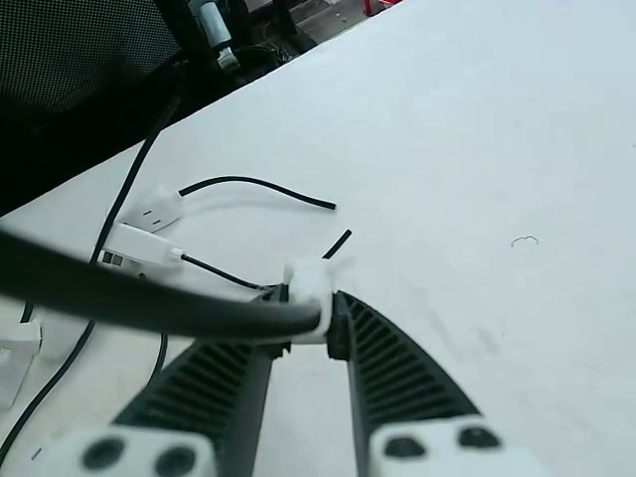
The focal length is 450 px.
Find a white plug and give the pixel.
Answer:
(307,281)

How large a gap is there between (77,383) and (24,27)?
42.3 centimetres

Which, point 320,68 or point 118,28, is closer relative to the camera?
point 320,68

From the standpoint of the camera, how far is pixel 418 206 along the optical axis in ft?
0.949

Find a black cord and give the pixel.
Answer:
(148, 302)

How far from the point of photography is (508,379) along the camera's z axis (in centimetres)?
21.6

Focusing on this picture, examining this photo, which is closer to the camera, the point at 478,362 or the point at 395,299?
the point at 478,362

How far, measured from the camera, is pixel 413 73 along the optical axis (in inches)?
14.35

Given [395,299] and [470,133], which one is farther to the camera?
[470,133]

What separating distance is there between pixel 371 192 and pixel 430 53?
0.484ft

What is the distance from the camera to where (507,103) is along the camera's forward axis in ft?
1.032

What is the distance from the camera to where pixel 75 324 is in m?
0.319

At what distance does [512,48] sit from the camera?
0.344 metres

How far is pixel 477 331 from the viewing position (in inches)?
9.19

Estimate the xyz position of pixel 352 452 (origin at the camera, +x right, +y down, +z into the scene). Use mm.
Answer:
(12, 103, 217)

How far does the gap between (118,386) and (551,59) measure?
14.50 inches

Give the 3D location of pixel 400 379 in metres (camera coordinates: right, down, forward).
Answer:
(0.016, 0.029, 0.094)

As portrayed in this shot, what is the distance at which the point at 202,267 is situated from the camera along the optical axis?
0.302 metres

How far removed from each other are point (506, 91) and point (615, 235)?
0.438 ft
